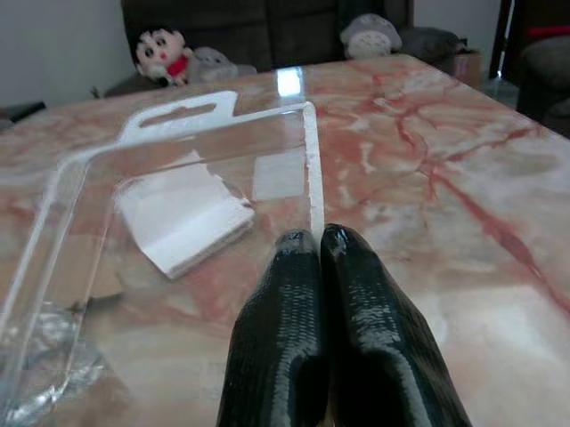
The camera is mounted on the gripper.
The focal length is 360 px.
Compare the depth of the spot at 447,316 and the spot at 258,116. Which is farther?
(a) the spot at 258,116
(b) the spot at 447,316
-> (b)
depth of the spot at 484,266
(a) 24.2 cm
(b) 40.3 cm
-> (a)
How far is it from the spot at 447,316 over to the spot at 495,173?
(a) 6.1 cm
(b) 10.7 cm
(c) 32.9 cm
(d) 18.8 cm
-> (d)
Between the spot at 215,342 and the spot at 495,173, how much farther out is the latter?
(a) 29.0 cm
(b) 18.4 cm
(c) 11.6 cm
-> (c)
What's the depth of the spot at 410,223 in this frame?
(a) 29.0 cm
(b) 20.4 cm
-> (a)
